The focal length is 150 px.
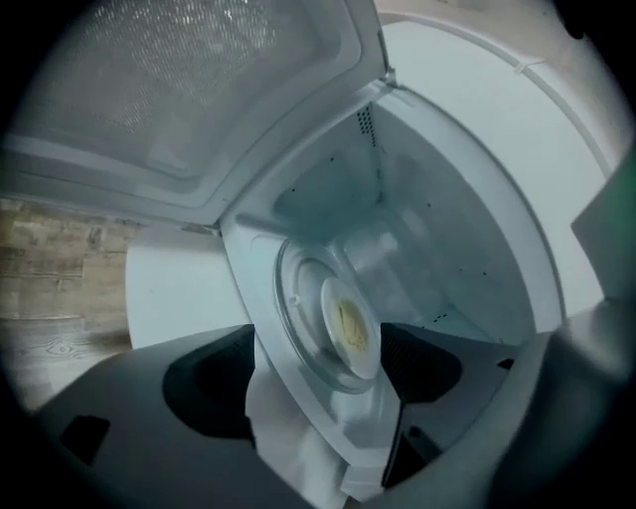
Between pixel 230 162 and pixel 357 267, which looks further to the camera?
pixel 357 267

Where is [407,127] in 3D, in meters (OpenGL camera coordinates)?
(0.066, 0.095, -0.082)

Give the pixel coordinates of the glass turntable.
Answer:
(295, 327)

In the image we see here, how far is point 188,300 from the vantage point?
10.6 cm

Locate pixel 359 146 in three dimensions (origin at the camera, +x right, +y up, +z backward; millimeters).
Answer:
(43, 117, -139)

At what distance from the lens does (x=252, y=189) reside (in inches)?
5.04

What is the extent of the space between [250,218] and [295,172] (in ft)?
0.231

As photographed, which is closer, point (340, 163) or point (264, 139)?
point (264, 139)

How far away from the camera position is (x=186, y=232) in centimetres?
13.5

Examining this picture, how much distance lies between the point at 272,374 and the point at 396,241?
31.5 centimetres

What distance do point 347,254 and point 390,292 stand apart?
13.1cm

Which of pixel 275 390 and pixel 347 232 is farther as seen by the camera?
pixel 347 232

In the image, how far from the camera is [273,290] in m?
0.139

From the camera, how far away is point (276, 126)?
89 millimetres

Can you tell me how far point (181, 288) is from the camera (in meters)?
0.106

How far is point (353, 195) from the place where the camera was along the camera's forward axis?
22.9 cm

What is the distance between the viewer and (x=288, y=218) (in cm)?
20.2

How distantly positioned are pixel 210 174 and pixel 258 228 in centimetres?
8.2
